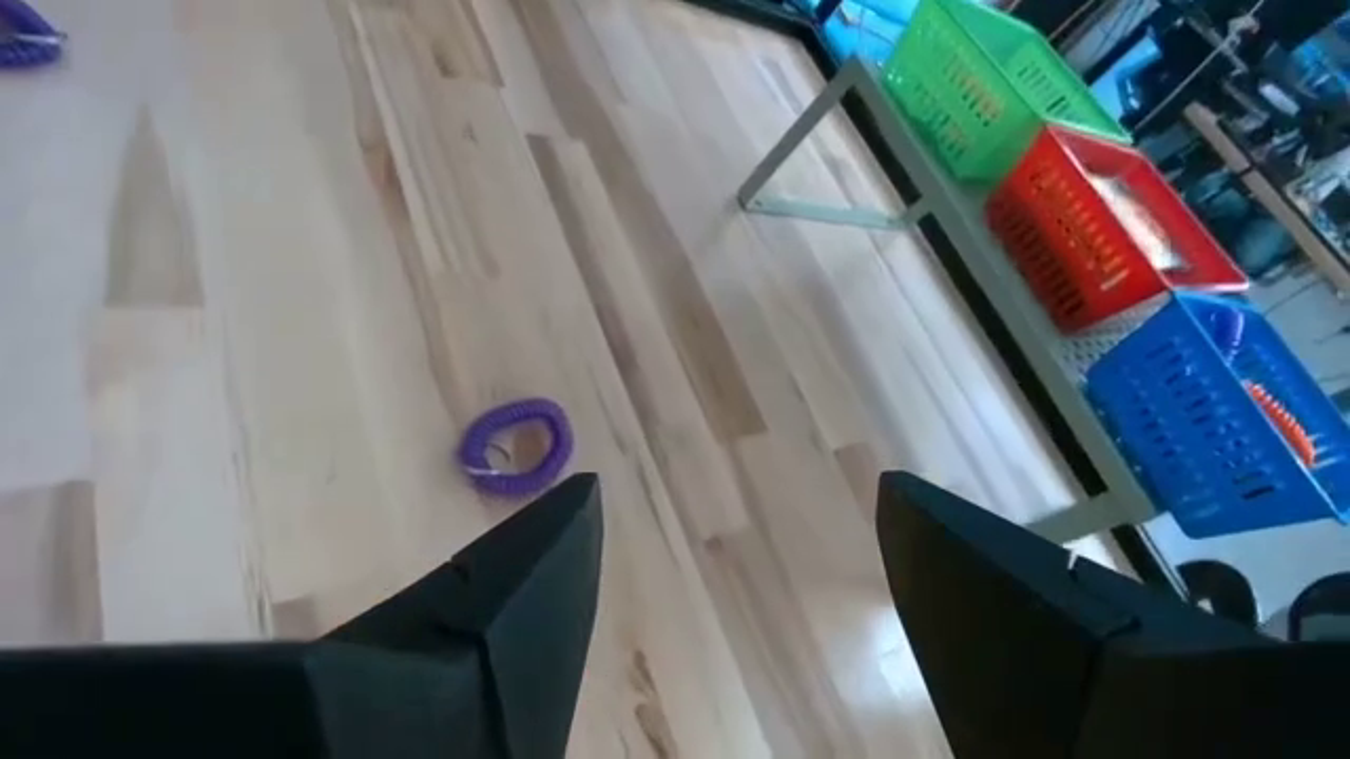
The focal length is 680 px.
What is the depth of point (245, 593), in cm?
22.9
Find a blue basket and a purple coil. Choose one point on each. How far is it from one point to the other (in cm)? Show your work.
Blue basket: at (1220, 471), depth ≈ 29.3 cm
Purple coil: at (536, 410), depth ≈ 32.0 cm
Difference across the image ≈ 30.5 cm
Depth difference = 32.0 - 29.3 = 2.7 cm
Straight-line distance = sqrt(difference across the image^2 + depth difference^2) = sqrt(30.5^2 + 2.7^2) = 30.6 cm
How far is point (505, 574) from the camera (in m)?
0.070
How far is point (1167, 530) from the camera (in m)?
0.563
